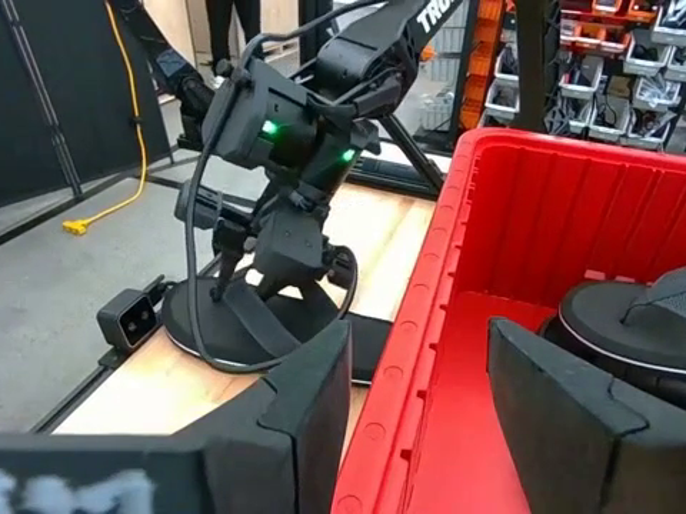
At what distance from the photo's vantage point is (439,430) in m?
0.414

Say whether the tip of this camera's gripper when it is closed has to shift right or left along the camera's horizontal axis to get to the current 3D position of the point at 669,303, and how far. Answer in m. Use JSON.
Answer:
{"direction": "right", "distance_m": 0.260}

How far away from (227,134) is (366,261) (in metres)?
0.306

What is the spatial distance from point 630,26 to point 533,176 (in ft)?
6.586

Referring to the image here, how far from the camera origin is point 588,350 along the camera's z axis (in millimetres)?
418

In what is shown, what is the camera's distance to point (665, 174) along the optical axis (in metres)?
0.421

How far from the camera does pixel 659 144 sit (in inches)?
77.19

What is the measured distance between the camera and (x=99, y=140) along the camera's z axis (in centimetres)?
248.3

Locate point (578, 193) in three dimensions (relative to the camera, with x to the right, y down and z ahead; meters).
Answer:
(0.243, -0.066, 0.462)

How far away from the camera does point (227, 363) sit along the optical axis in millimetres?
472

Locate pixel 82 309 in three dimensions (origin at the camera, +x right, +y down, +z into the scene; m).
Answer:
(-0.961, 0.194, 1.767)

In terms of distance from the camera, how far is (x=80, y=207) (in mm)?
2367

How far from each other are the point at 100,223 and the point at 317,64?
7.070ft

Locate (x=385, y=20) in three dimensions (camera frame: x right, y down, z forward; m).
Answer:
(0.037, -0.205, 0.400)

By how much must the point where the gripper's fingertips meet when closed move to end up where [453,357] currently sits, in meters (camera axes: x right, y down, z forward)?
(0.100, 0.087, 0.374)

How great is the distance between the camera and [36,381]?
4.919 ft

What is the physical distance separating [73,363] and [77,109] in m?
1.396

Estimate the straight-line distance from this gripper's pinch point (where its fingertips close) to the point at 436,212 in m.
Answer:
0.242

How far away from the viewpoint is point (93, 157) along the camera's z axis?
2.495 meters

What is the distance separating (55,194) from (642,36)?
2.852 m

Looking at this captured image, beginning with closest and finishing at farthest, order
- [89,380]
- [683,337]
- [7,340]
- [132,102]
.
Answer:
[683,337] → [89,380] → [7,340] → [132,102]

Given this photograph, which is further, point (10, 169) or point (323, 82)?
point (10, 169)

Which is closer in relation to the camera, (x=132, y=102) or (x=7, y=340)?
(x=7, y=340)

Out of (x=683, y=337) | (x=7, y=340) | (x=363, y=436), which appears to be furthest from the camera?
(x=7, y=340)

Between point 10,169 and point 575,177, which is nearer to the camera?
point 575,177

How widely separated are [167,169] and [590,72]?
7.467ft

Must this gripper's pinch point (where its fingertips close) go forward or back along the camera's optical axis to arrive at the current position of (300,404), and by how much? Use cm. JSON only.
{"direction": "back", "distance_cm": 4.2}
